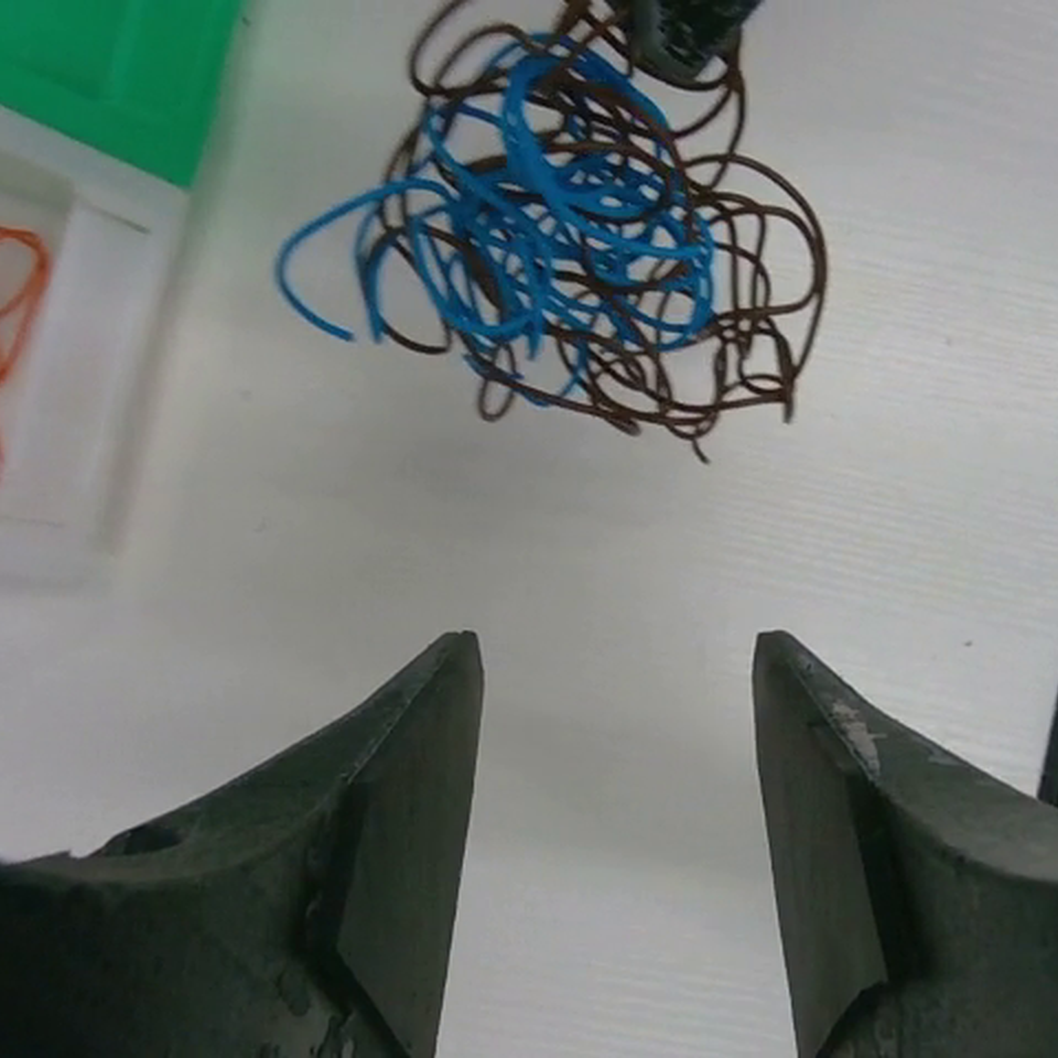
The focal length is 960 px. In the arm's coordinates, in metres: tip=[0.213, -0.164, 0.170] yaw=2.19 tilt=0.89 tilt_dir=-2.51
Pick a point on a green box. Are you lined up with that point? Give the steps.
Green box: at (102, 67)
Spot straight below the gripper: (627, 590)
Offset right in the picture ≈ -0.145 m
Offset up in the picture ≈ 0.149 m
Picture right, in the arm's axes = (cos(yaw), sin(yaw)) = (cos(2.19), sin(2.19)) = (-0.580, 0.814)
Picture up, in the arm's axes = (-sin(yaw), cos(yaw)) = (-0.814, -0.580)
Move = offset right × picture right + offset up × picture up = -0.145 × (-0.580, 0.814) + 0.149 × (-0.814, -0.580) = (-0.037, -0.204) m
New position = tip + move = (0.213, -0.164) + (-0.037, -0.204) = (0.176, -0.368) m
Length of the move = √((-0.037)² + (-0.204)²) = 0.207 m
Lined up (within 0.02 m)? 0.207 ≥ 0.02, so no
